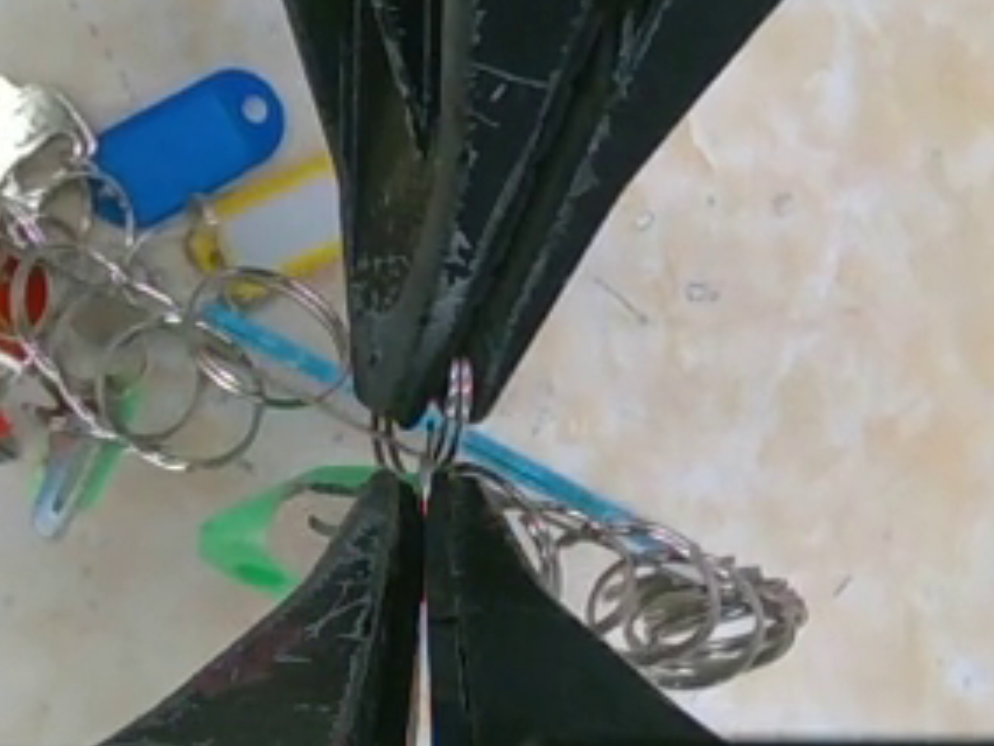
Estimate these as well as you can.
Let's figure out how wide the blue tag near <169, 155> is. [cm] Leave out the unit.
2.2
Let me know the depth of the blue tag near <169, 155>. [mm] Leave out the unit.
286
